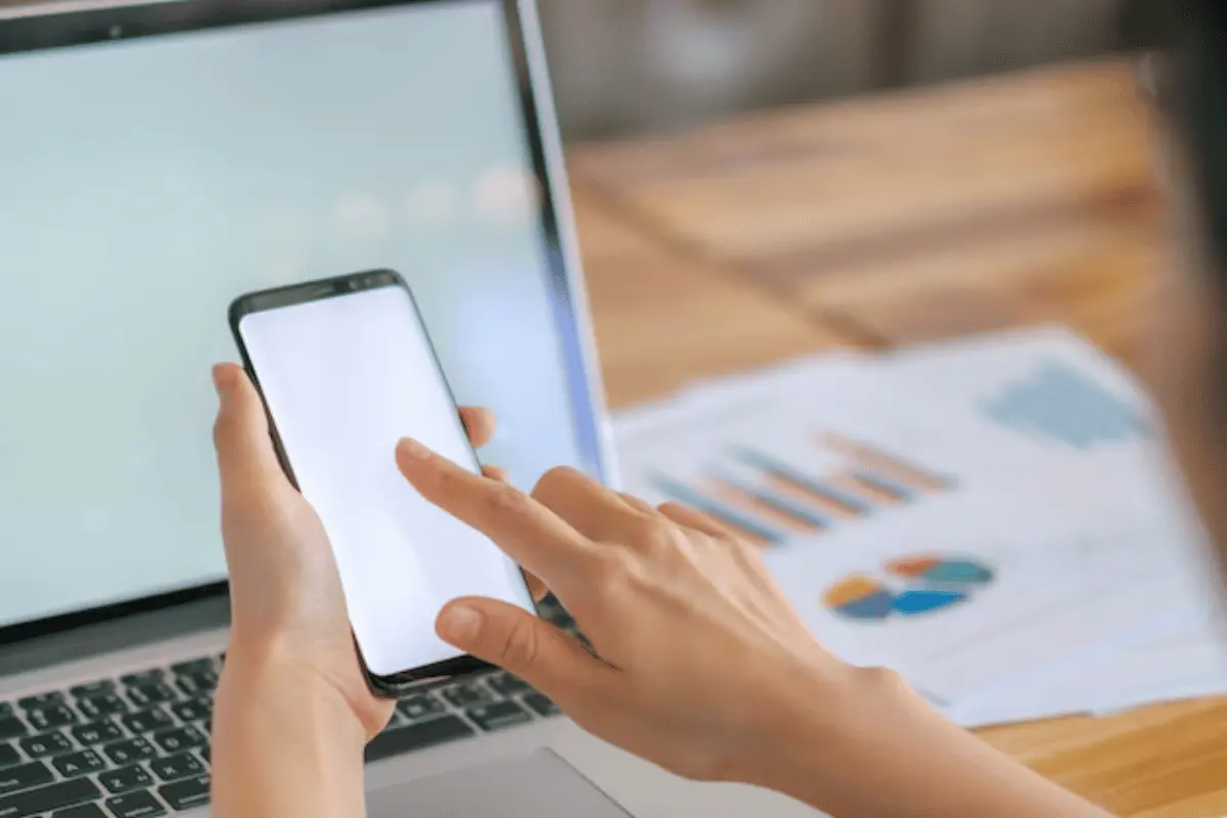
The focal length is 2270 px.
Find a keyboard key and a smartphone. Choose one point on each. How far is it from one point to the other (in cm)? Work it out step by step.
Keyboard key: pixel (416, 738), depth ≈ 81.3 cm
Smartphone: pixel (351, 472), depth ≈ 77.5 cm
Offset across the image ≈ 9.8 cm
Depth offset = 81.3 − 77.5 = 3.8 cm
Distance = √(offset across the image² + depth offset²) = √(9.8² + 3.8²) = 10.5 cm
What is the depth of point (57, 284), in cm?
83.9
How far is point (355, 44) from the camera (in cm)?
89.4
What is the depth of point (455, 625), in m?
0.712
